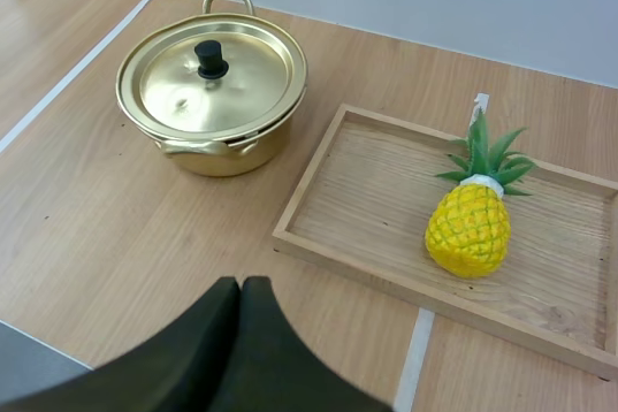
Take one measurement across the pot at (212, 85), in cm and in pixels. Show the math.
Actual span ~ 16.6 cm
Edge pixels: (163, 29), (280, 149)
Apparent span = sqrt((280 - 163)**2 + (149 - 29)**2) = 168 px
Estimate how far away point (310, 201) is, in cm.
39.5
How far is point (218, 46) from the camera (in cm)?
38.0
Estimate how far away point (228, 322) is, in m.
0.09
